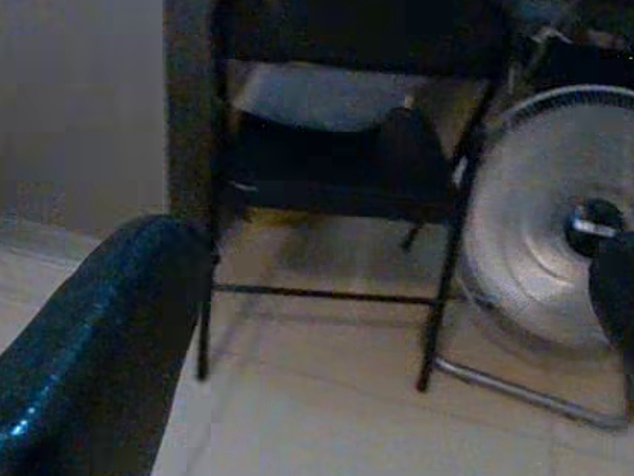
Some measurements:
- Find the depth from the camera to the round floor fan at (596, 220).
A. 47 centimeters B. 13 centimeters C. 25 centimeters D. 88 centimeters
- D. 88 centimeters
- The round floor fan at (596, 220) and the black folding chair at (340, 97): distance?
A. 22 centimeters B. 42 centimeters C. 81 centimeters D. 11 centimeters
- B. 42 centimeters
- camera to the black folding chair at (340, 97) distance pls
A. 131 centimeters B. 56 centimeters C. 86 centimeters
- C. 86 centimeters
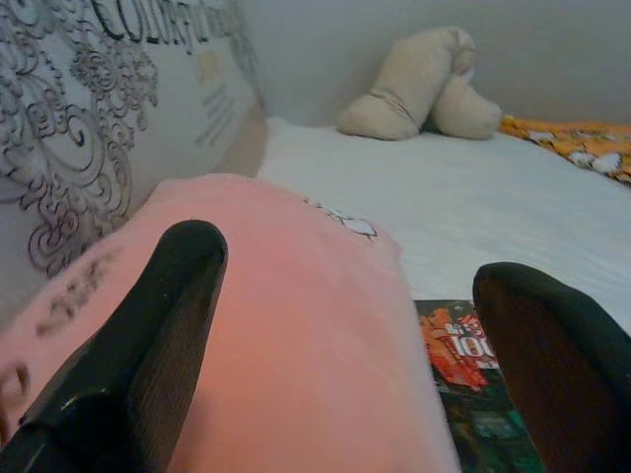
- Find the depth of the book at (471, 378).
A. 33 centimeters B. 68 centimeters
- A. 33 centimeters
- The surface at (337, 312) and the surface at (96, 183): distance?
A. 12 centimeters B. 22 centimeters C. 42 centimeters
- B. 22 centimeters
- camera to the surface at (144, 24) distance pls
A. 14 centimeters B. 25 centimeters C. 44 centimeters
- C. 44 centimeters
